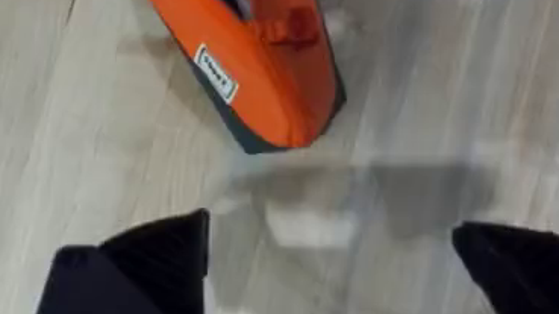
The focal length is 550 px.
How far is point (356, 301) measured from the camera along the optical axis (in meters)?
0.362

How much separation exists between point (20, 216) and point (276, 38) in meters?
0.239

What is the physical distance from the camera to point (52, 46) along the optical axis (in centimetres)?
40.4

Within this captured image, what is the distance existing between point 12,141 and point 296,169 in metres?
0.214

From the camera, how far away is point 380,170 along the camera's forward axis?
1.218 feet

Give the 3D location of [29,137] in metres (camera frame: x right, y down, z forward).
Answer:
(-0.188, -0.015, 0.397)

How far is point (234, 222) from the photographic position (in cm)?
37.5

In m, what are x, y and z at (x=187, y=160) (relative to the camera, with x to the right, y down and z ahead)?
(-0.065, 0.002, 0.384)

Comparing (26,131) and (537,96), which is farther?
(26,131)

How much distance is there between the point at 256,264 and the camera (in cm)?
37.0

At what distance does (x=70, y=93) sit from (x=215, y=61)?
133 millimetres

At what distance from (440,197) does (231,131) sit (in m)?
0.141

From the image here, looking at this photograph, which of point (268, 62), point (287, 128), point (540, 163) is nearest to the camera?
point (268, 62)

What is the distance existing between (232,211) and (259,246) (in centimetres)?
3.0

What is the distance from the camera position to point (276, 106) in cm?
31.7

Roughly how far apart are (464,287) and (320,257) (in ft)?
0.293

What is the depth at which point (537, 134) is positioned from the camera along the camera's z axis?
1.201 ft

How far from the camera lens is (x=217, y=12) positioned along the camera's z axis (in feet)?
1.005

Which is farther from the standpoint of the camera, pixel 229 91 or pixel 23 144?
pixel 23 144

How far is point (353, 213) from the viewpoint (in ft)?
1.212

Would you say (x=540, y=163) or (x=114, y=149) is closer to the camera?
(x=540, y=163)

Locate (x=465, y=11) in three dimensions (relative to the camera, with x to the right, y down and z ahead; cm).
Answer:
(11.8, -9.3, 38.0)

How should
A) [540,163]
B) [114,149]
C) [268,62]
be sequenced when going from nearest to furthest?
1. [268,62]
2. [540,163]
3. [114,149]
